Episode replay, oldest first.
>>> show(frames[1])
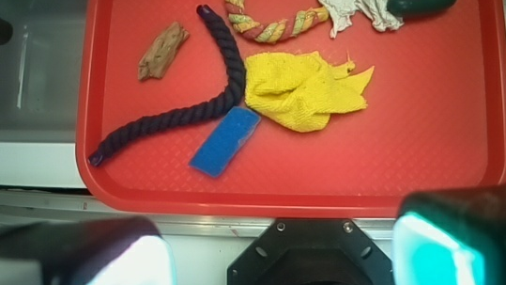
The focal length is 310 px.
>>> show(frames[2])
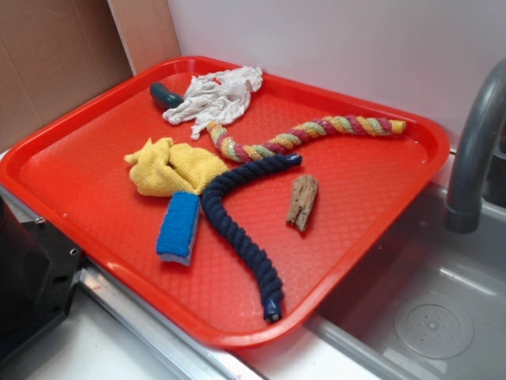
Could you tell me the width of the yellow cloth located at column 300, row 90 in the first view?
7.5 centimeters

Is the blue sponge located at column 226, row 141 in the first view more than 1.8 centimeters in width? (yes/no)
yes

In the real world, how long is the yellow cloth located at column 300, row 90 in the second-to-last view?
11.2 centimeters

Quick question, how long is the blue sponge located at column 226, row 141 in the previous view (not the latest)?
7.2 centimeters

